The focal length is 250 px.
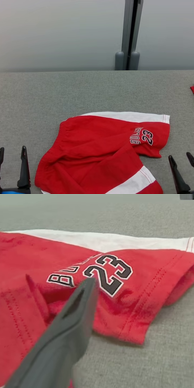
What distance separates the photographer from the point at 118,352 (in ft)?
0.619

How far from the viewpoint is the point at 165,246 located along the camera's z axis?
0.238 meters

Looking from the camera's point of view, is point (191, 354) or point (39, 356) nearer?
point (39, 356)

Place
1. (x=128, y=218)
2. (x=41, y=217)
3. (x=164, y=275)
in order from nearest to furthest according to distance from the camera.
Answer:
1. (x=164, y=275)
2. (x=128, y=218)
3. (x=41, y=217)

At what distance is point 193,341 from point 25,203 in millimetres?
873

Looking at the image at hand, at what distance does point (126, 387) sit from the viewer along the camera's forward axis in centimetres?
16.9

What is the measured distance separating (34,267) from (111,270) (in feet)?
0.368

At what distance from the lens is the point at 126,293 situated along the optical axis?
18.8 cm

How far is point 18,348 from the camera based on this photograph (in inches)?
7.47

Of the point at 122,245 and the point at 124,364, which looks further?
the point at 122,245

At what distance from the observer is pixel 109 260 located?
0.674 ft

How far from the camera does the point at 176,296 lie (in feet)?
0.643

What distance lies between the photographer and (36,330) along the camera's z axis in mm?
191

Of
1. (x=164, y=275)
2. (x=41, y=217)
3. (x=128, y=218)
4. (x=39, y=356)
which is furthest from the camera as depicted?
(x=41, y=217)

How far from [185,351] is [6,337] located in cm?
12.6

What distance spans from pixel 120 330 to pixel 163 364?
39 millimetres

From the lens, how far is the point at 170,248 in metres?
0.230

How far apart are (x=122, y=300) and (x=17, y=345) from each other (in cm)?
7.9

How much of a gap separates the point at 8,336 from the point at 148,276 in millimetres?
108

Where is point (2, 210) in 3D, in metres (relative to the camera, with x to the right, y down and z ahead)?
(-0.181, -0.159, 0.524)

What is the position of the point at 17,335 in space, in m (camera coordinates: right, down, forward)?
(-0.054, 0.031, 0.192)

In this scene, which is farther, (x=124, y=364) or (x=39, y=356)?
(x=124, y=364)

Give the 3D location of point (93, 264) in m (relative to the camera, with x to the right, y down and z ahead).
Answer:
(-0.003, -0.022, 0.204)
